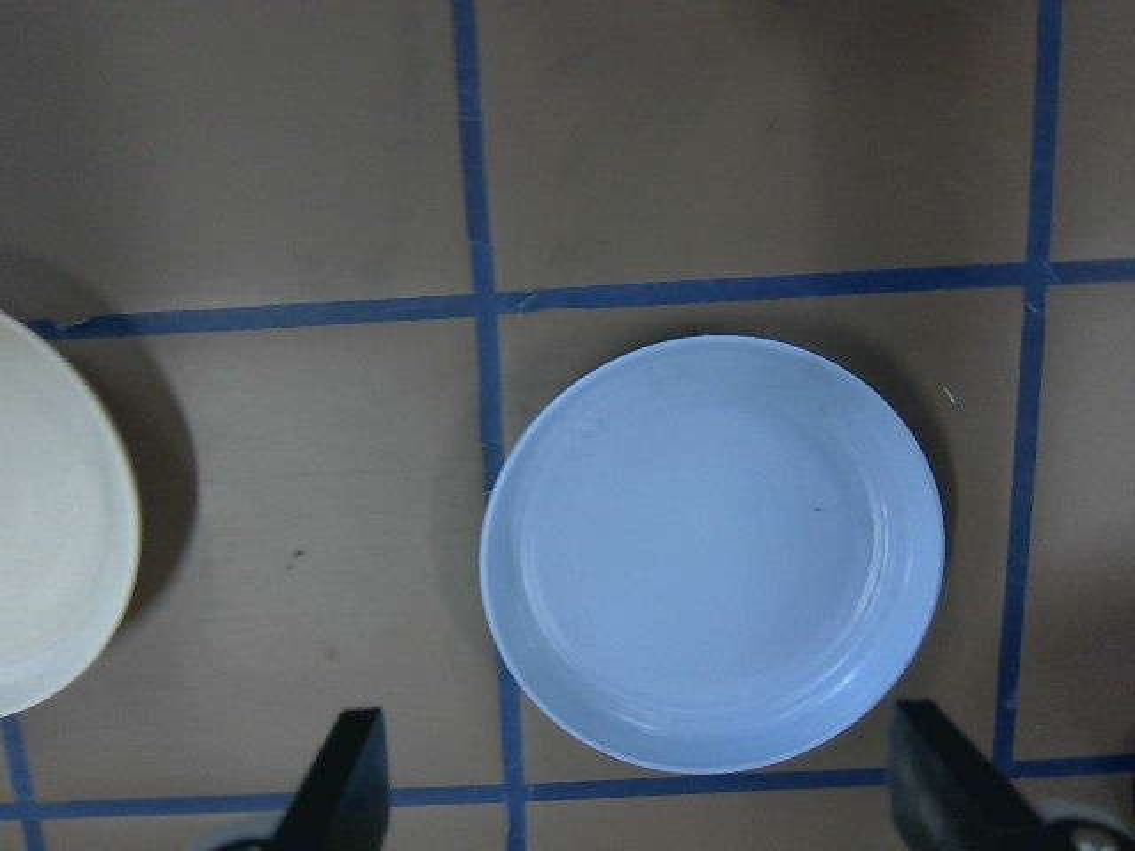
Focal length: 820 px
1. Does a 10cm opening suffice to grasp the blue plate near <715, 539> across its width?
no
